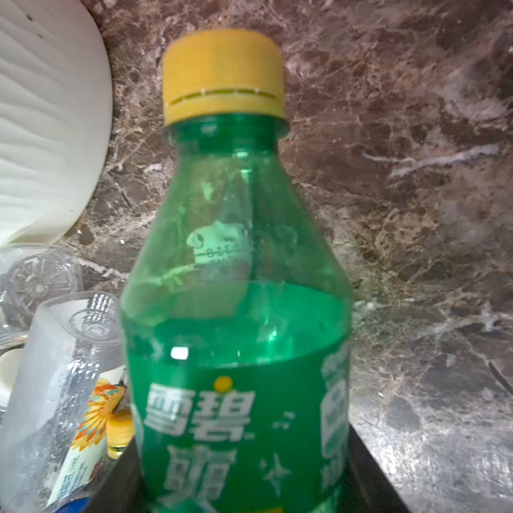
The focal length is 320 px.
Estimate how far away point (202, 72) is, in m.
0.071
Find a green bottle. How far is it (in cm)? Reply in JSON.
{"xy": [254, 410], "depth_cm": 5.9}
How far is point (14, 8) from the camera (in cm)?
17.9
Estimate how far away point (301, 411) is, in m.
0.061
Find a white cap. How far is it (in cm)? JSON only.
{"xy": [4, 369], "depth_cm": 23.6}
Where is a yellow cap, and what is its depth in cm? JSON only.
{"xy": [222, 65], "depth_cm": 7.1}
